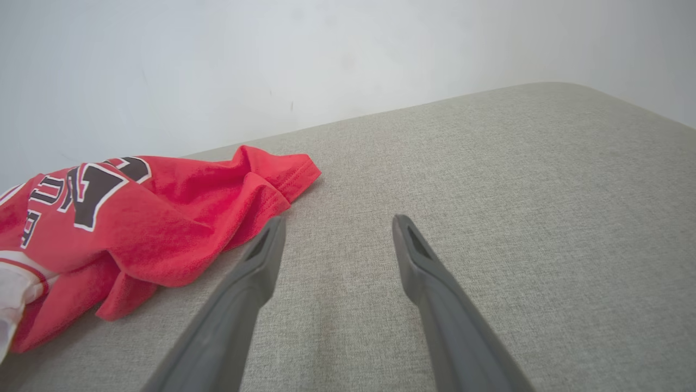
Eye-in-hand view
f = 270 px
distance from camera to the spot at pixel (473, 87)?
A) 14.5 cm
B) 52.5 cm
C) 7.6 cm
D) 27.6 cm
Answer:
B
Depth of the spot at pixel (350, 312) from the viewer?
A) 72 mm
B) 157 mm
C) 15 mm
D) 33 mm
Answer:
B
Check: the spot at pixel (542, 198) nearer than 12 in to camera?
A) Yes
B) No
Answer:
A
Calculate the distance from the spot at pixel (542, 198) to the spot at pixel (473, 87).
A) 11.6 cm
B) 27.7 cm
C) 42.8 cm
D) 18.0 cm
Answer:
C
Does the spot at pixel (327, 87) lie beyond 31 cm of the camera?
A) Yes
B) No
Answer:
A
